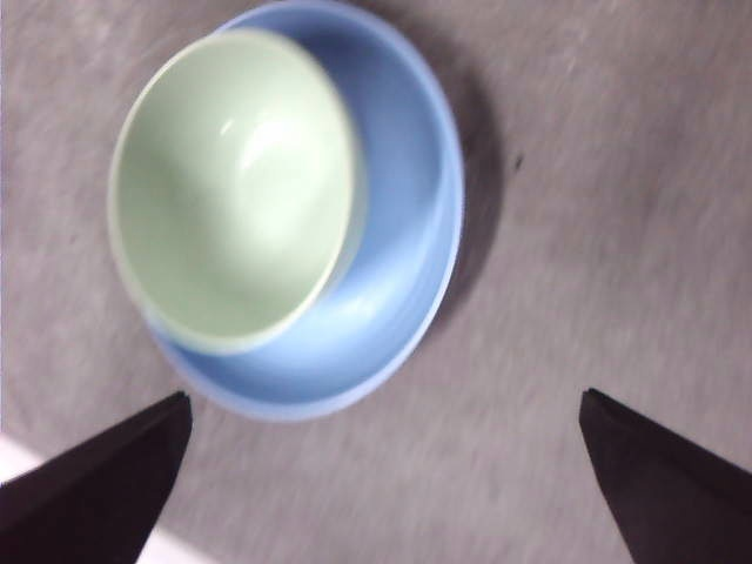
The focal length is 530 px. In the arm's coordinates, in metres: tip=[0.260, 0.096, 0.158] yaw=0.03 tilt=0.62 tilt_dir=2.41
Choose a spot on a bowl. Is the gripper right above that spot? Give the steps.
Bowl: pixel (236, 189)
Spot straight below the gripper: (520, 358)
Offset right in the image ≈ -0.153 m
Offset up in the image ≈ 0.089 m
Image right, in the arm's axes = (cos(yaw), sin(yaw)) = (cos(0.03), sin(0.03)) = (1.000, 0.030)
Image up, in the arm's axes = (-sin(yaw), cos(yaw)) = (-0.030, 1.000)
Move = offset right × image right + offset up × image up = -0.153 × (1.000, 0.030) + 0.089 × (-0.030, 1.000) = (-0.156, 0.084) m
Goal = tip + move = (0.260, 0.096) + (-0.156, 0.084) = (0.104, 0.180) m
Length of the move = √((-0.156)² + 0.084²) = 0.177 m
Lined up (within 0.02 m)? 0.177 ≥ 0.02, so no
